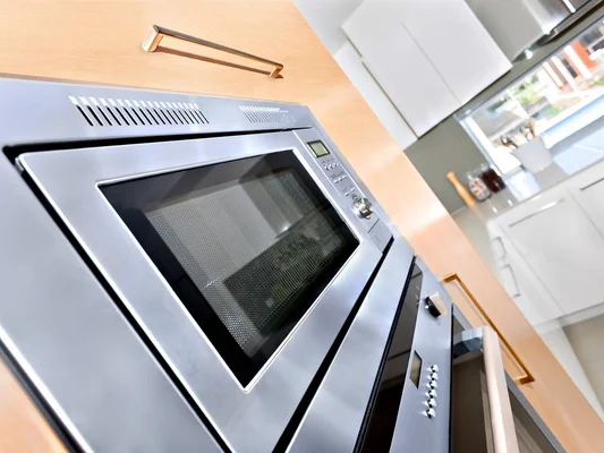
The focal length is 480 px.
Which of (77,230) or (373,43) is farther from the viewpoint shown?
(373,43)

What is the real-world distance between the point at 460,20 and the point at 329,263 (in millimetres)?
2433

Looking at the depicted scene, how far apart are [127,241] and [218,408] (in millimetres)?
145

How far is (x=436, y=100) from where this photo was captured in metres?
2.89

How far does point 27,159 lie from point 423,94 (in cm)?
285

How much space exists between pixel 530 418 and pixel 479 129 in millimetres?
2436

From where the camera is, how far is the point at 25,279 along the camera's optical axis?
0.95ft

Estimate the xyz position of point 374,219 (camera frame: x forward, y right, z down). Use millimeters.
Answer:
(954, 145, -15)

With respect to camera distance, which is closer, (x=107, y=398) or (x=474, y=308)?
(x=107, y=398)

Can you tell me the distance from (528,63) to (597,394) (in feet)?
5.87

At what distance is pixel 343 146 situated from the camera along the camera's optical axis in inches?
43.9

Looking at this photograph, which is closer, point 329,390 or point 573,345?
point 329,390

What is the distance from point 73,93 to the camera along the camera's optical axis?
0.44 meters

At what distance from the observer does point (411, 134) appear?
10.5 feet

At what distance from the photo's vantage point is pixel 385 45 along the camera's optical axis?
2.94 m

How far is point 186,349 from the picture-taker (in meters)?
0.37

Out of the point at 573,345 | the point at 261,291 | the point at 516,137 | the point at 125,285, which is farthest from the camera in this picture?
the point at 516,137

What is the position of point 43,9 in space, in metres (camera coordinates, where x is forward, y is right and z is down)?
(0.49, -0.26, -0.22)

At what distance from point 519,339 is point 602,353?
128cm

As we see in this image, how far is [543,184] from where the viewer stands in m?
2.59

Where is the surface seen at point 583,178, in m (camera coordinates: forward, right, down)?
(2.24, 1.34, -0.23)

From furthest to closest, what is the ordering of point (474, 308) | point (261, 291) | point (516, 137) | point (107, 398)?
point (516, 137) > point (474, 308) > point (261, 291) > point (107, 398)

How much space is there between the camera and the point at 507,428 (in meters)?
0.66
